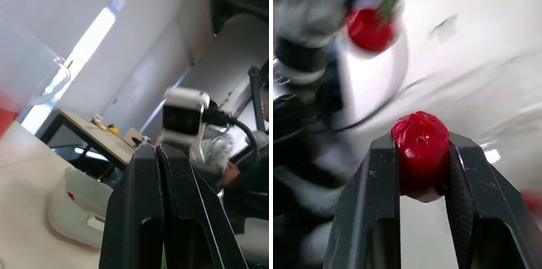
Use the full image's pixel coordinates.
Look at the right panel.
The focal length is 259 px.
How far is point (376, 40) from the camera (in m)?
0.167
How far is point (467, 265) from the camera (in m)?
0.065
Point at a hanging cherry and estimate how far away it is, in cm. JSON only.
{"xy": [371, 29], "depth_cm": 16.3}
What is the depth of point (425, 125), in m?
0.081
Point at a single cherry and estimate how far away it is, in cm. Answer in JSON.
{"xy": [420, 155], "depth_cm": 7.7}
